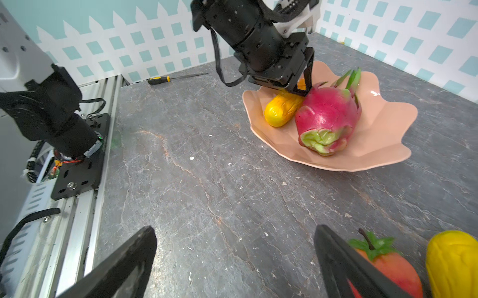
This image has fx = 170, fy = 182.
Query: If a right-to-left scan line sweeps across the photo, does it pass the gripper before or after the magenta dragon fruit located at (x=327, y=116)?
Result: after
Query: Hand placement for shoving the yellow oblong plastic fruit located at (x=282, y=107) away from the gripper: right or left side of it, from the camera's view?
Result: left
